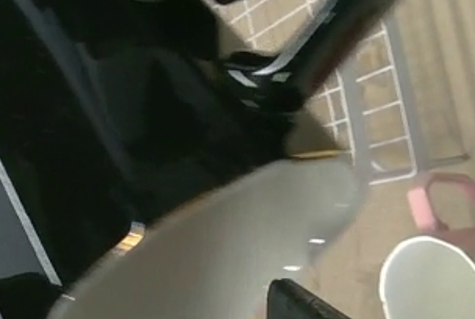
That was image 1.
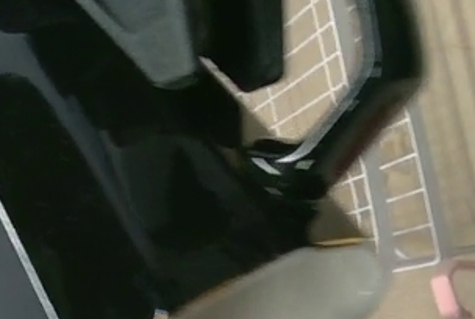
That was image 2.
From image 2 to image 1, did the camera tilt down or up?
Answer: down
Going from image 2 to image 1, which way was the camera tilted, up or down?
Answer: down
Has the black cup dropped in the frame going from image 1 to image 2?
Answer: yes
